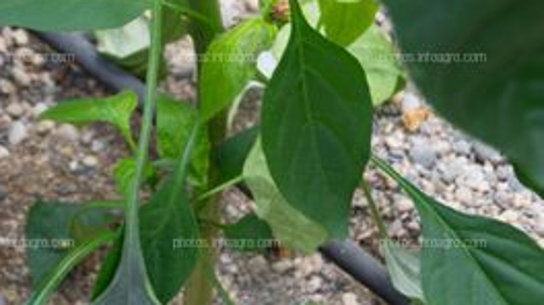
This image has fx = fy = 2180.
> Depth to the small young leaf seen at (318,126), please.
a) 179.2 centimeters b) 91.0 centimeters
b
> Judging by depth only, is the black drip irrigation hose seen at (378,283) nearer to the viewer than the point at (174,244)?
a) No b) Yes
a
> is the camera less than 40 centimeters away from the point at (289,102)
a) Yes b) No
b
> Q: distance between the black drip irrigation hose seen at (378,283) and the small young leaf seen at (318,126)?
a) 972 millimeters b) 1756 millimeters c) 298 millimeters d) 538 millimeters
c
